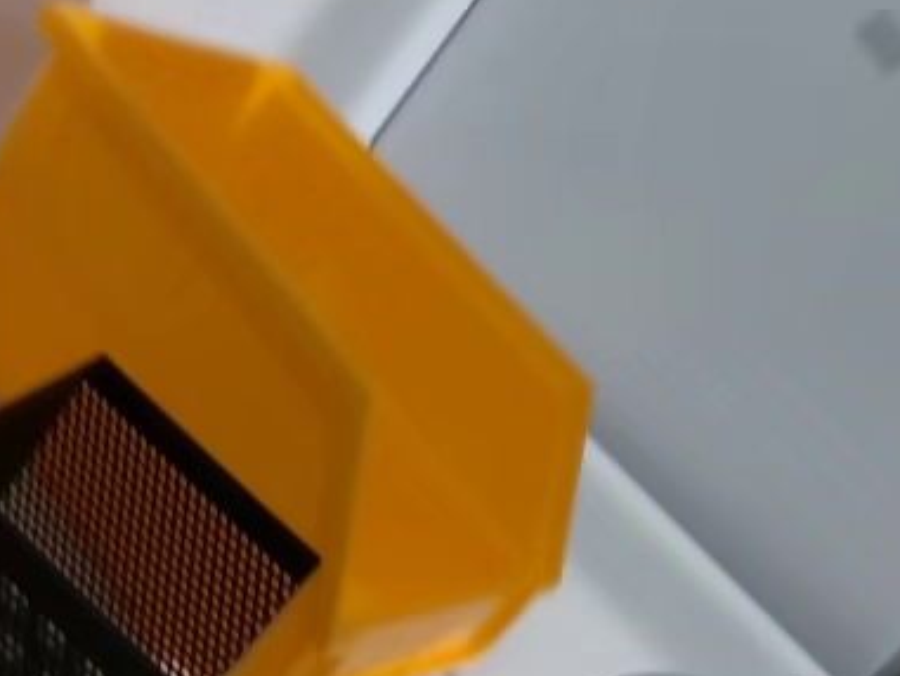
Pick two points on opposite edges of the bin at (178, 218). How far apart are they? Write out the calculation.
Physical size: about 23.6 cm
Edges: (17, 121), (501, 629)
Apparent size = sqrt((501 - 17)^2 + (629 - 121)^2) = 702 px
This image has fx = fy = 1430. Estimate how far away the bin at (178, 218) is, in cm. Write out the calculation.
Depth = focal length * physical size / apparent size = 1430 * 23.6 / 702 = 48.1 cm
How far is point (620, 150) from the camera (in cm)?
81.7
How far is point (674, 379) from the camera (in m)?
0.805
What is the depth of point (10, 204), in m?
0.487
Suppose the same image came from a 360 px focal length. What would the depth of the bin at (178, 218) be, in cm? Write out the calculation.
Depth = focal length * physical size / apparent size = 360 * 23.6 / 702 = 12.1 cm
